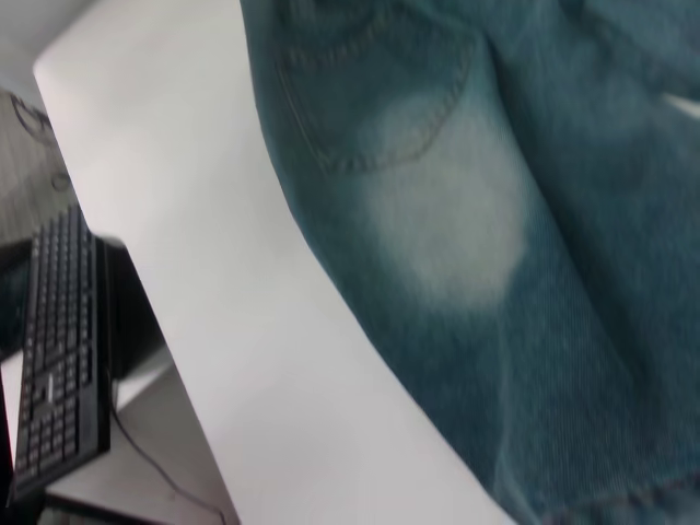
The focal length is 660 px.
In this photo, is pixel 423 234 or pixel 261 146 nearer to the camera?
pixel 423 234

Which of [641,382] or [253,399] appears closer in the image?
[641,382]

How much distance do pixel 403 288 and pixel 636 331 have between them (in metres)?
0.112

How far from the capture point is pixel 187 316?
0.419 m

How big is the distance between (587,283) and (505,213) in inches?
2.10

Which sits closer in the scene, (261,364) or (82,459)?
(261,364)

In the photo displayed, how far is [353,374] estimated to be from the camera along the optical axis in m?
0.329

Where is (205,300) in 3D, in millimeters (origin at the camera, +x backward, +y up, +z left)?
(-418, -23, 95)

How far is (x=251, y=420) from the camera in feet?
1.148

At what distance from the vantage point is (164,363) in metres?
0.722

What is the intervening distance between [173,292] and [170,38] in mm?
313

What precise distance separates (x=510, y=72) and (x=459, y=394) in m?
0.189

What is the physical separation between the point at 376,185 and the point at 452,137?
5.0 centimetres

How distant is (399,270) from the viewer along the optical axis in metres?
0.339

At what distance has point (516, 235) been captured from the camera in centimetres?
30.4

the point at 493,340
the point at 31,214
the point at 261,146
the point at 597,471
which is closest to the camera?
the point at 597,471

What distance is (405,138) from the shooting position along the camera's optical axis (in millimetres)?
390

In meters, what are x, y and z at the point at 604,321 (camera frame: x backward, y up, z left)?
(-0.271, -0.023, -0.101)

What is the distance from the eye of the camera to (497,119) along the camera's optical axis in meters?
0.357

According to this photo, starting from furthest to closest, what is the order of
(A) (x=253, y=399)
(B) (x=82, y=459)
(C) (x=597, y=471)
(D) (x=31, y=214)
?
1. (D) (x=31, y=214)
2. (B) (x=82, y=459)
3. (A) (x=253, y=399)
4. (C) (x=597, y=471)

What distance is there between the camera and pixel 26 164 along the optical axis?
2248mm

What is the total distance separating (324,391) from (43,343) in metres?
0.624

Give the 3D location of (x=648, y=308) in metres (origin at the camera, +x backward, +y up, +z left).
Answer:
(-0.265, -0.018, -0.116)
